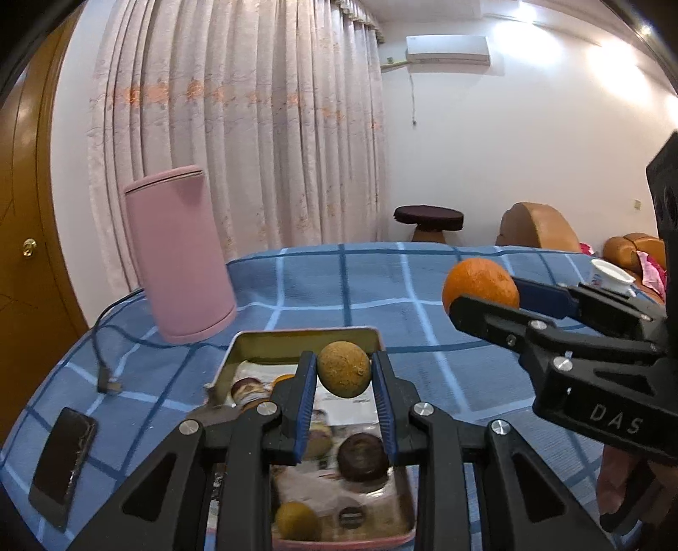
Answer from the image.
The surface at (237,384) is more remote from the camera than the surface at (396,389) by one hundred seventeen millimetres.
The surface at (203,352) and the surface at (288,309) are one hundred forty-four millimetres apart.
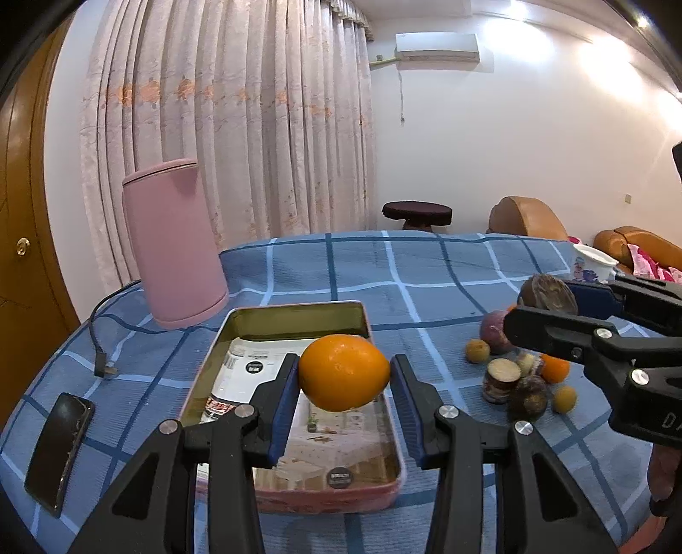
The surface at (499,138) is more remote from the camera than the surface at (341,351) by one thousand seven hundred forty-three millimetres.
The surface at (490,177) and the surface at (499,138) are four hundred nineteen millimetres apart.
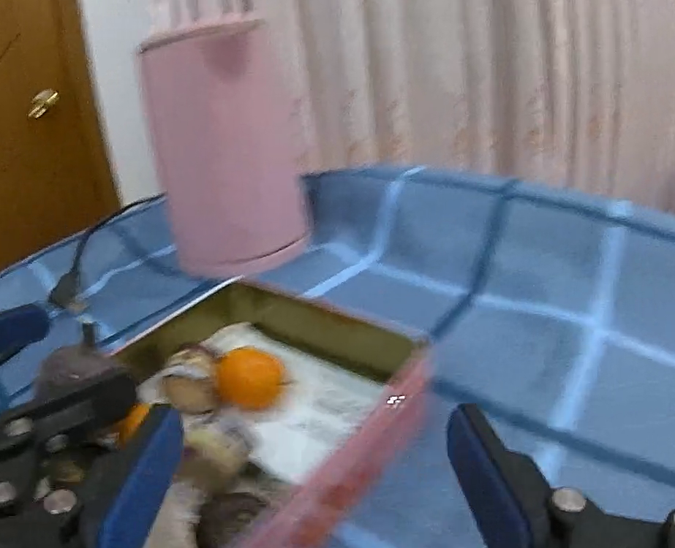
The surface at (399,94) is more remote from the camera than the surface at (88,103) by two hundred nine millimetres.
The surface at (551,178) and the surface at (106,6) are one thousand three hundred ninety-three millimetres apart.
